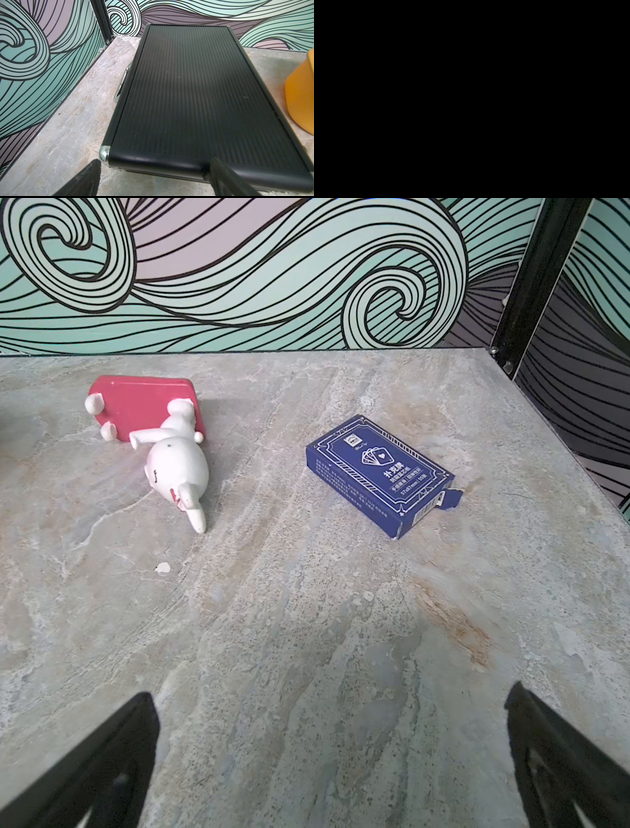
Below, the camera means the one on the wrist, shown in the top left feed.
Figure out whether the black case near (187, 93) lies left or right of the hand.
right

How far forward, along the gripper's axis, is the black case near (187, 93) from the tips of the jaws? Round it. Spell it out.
seven centimetres

